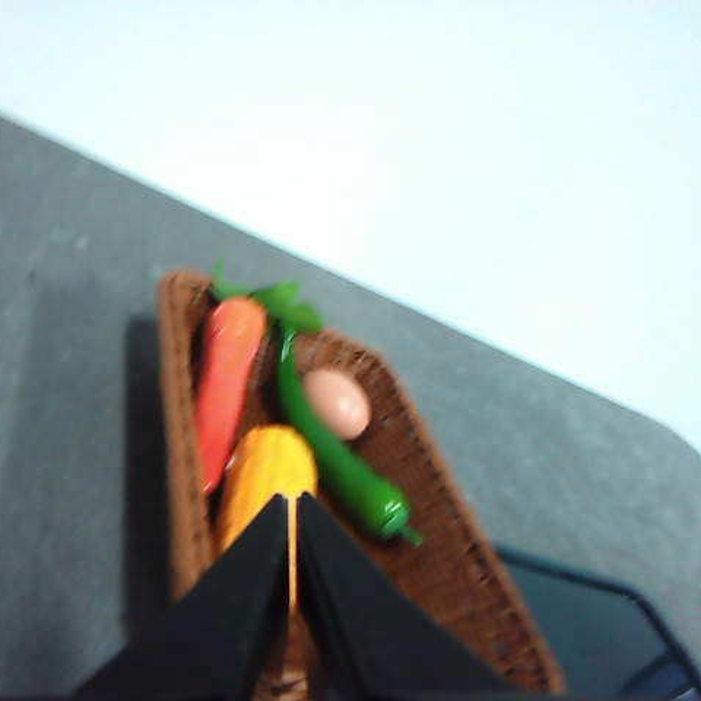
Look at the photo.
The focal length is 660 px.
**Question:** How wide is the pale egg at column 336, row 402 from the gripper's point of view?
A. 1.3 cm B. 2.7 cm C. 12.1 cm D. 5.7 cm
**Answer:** D

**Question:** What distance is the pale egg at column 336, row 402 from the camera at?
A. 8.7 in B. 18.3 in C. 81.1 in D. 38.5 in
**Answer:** B

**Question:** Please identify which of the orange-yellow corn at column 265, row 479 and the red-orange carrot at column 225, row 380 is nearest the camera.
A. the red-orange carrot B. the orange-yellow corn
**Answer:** B

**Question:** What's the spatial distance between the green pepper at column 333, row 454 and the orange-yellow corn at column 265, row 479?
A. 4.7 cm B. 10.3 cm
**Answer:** B

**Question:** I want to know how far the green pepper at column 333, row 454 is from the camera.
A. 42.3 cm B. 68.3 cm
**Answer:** A

